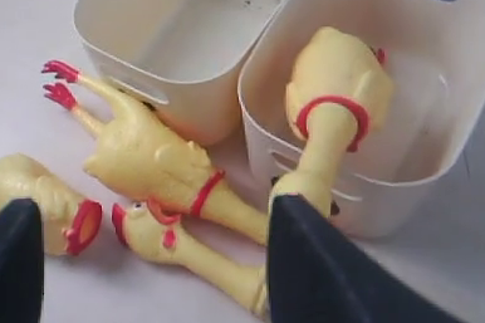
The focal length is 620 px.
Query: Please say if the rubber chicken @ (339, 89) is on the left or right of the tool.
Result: right
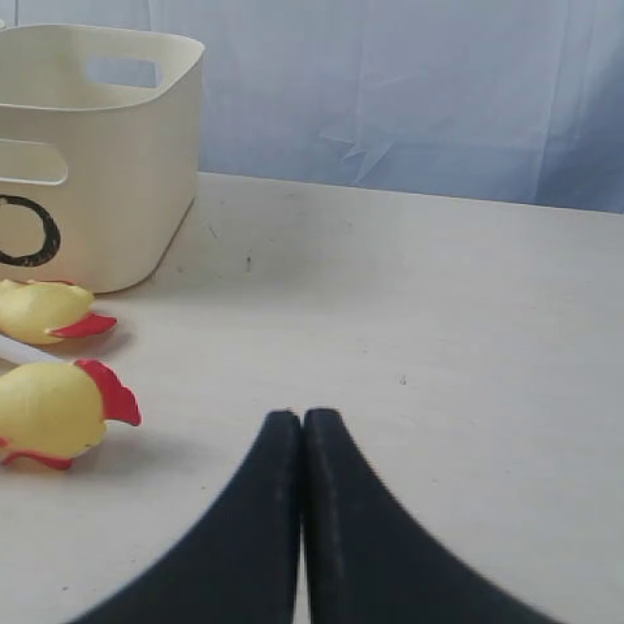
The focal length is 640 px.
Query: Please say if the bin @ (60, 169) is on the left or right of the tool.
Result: left
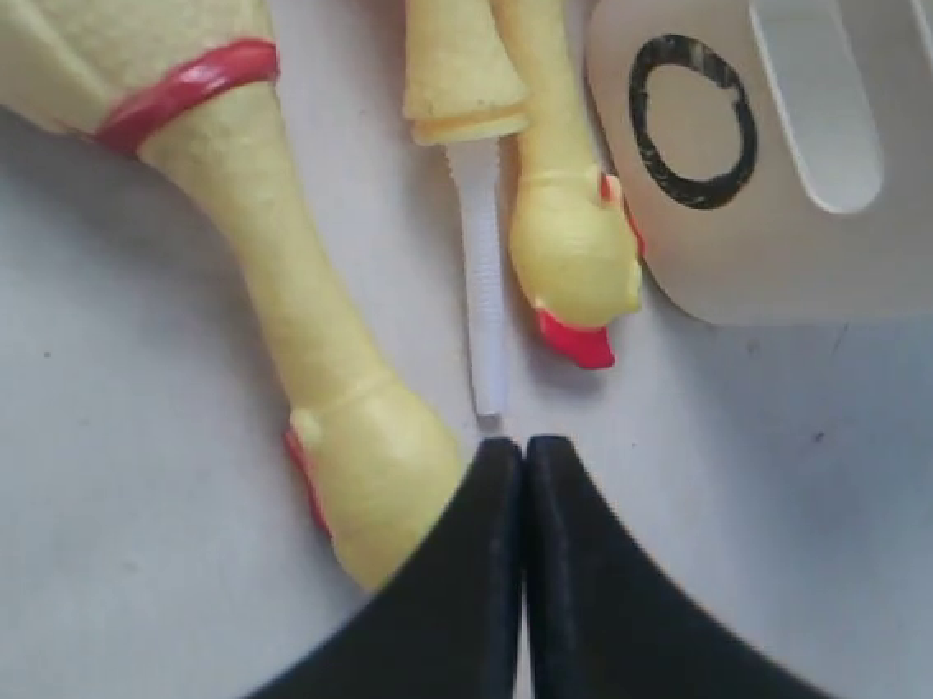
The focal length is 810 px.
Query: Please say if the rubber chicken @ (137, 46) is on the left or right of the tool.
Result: left
